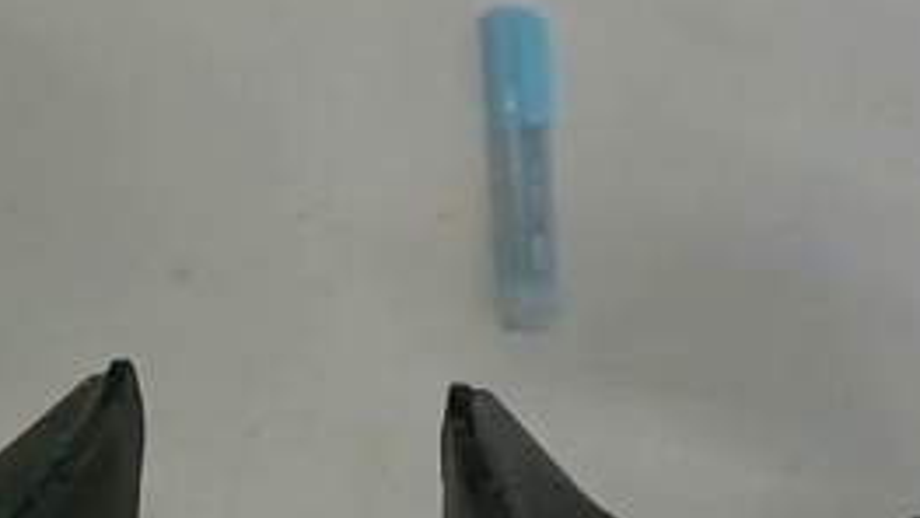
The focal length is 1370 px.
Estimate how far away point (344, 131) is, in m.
0.474
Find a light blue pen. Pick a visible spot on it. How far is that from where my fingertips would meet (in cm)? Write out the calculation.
Where the fingertips would meet: pixel (293, 413), depth ≈ 14.9 cm
Light blue pen: pixel (519, 162), depth ≈ 50.1 cm
Ahead = object depth - fingertip depth = 50.1 - 14.9 = 35.2 cm
Right of the fingertips ≈ 6.8 cm
Down from the fingertips ≈ -5.0 cm
Straight-line distance = √(ahead² + right² + down²) = √(35.2² + 6.8² + (-5.0)²) = 36.2 cm
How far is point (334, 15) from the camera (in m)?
0.474
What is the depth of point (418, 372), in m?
0.483
